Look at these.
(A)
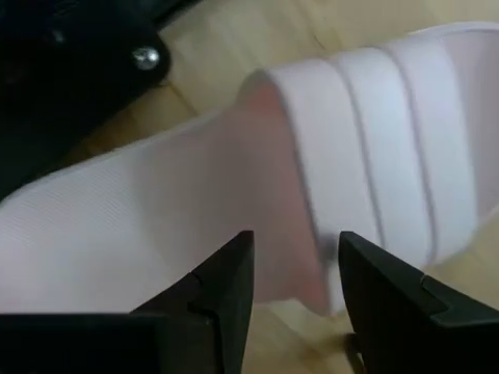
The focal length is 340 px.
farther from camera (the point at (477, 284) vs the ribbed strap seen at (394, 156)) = point at (477, 284)
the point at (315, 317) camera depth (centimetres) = 17.5
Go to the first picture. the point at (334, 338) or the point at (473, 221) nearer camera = point at (473, 221)
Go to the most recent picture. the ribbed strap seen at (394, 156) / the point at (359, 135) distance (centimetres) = 1.6
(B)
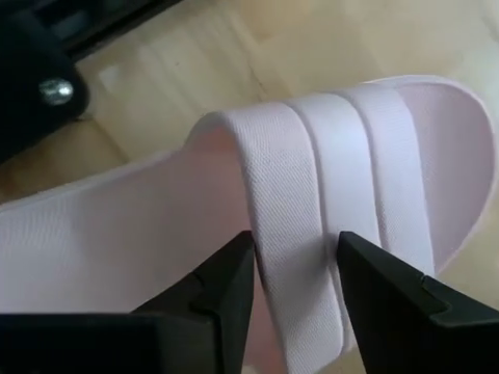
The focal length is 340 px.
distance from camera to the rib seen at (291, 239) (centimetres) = 10.3
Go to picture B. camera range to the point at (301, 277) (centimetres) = 10.5
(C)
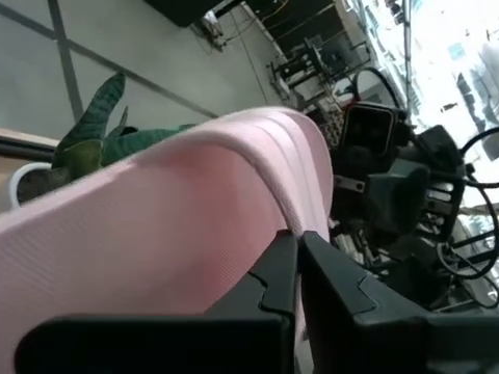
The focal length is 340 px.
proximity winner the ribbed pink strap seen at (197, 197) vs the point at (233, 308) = point at (233, 308)
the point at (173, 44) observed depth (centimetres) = 327.5
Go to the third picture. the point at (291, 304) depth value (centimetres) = 6.0
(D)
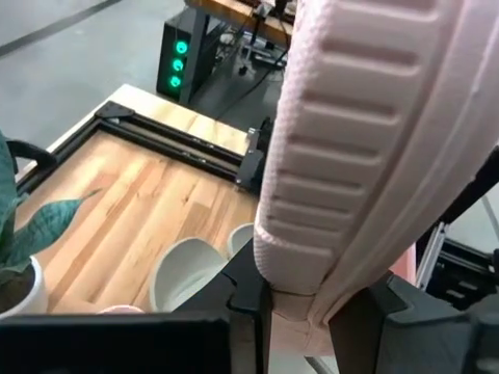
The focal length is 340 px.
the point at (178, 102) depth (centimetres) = 228.2
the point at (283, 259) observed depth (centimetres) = 7.0
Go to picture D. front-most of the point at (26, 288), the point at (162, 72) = point at (26, 288)
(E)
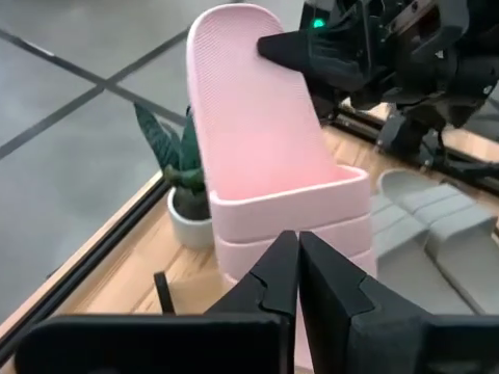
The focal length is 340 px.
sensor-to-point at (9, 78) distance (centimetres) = 219.2
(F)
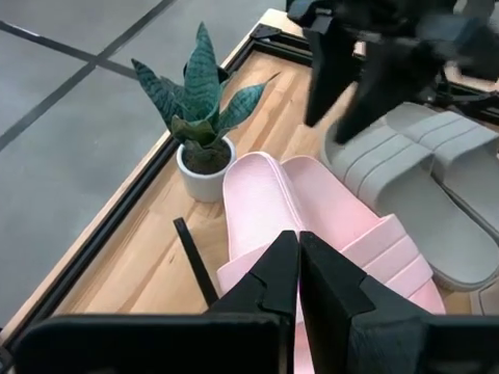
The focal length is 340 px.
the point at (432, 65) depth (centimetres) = 25.4
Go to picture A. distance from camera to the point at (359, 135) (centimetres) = 10.8
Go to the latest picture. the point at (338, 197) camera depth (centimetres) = 37.1
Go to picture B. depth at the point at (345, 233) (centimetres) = 10.1
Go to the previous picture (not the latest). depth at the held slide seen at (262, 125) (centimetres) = 23.5
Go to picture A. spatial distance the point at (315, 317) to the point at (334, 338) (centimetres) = 1.6
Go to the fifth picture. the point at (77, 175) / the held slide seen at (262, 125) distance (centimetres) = 176.2
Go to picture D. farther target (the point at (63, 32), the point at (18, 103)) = point at (63, 32)
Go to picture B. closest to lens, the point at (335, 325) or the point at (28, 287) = point at (335, 325)
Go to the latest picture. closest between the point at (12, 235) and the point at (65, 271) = point at (65, 271)
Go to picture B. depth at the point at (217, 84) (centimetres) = 15.2
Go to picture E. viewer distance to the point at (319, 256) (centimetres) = 8.3
